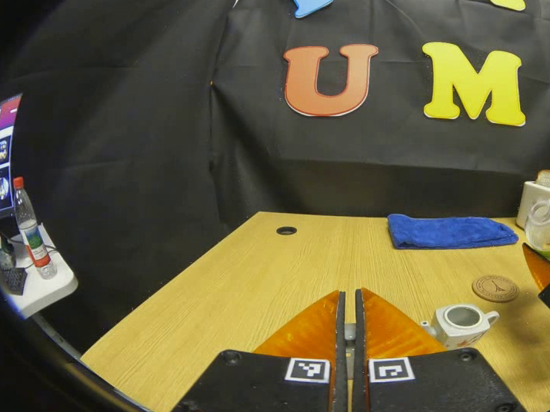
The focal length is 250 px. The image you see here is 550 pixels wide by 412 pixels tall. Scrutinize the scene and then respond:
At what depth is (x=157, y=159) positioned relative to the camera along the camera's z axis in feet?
2.250

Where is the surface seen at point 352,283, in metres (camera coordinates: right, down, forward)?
(0.120, 0.147, 0.372)

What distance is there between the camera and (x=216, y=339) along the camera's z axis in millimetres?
258

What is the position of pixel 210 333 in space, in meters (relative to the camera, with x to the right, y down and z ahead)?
(-0.095, 0.179, 0.268)

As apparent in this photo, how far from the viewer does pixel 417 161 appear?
58.2 cm

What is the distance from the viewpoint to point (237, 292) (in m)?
0.365

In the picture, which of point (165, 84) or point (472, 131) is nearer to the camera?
point (472, 131)

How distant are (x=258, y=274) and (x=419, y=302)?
0.269 metres

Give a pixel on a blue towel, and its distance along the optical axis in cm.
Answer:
(448,230), 47.5 cm

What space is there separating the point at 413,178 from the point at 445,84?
341mm

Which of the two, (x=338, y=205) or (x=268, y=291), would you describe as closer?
(x=268, y=291)

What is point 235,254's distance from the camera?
1.651 ft

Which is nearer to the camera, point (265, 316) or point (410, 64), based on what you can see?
point (265, 316)

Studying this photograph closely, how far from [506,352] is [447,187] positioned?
55.2 centimetres

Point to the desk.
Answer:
[257, 273]

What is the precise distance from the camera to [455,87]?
481mm

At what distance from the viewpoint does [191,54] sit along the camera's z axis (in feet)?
2.204

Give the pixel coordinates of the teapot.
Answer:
(463, 323)

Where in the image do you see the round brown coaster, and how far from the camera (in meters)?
(494, 287), 0.258 meters

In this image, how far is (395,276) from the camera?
0.374 meters

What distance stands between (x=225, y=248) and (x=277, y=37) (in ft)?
2.662
